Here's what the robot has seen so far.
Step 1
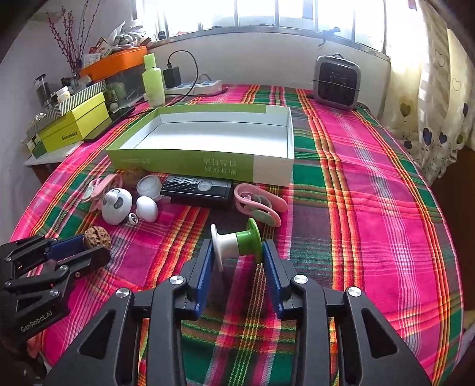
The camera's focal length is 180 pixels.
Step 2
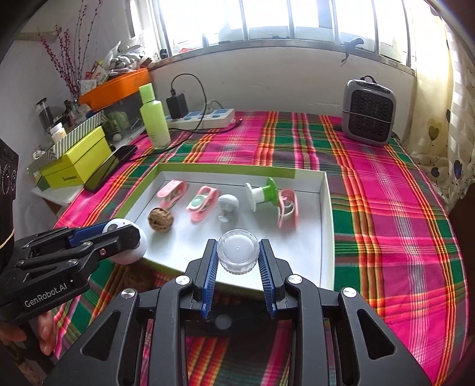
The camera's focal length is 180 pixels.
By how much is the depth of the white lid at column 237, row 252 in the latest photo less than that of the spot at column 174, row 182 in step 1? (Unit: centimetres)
5
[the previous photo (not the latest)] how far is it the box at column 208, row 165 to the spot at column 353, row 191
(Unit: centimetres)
16
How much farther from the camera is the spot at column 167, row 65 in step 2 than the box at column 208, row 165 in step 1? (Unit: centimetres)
31
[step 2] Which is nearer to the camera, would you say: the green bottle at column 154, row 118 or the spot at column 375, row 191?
spot at column 375, row 191
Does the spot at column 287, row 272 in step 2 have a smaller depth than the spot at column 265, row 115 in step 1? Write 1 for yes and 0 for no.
1
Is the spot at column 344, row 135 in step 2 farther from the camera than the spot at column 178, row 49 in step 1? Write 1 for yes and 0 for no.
0
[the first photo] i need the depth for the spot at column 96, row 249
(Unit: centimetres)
11
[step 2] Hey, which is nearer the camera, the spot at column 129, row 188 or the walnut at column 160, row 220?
walnut at column 160, row 220
